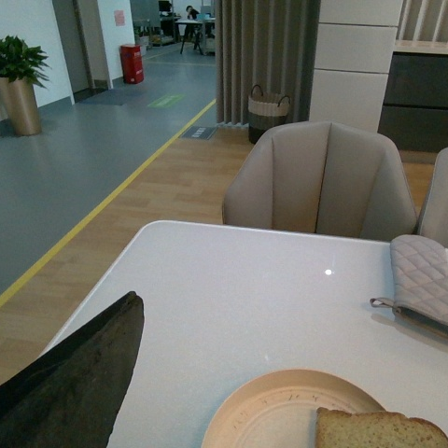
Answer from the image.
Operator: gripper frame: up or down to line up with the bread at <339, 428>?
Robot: down
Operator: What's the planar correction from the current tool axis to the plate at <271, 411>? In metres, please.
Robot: 0.003m right, 0.336m down
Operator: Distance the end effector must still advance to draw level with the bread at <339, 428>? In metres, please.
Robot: roughly 0.160m
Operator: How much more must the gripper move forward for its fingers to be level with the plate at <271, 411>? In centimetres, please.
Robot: roughly 19.4cm
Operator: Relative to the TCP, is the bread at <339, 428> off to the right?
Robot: yes
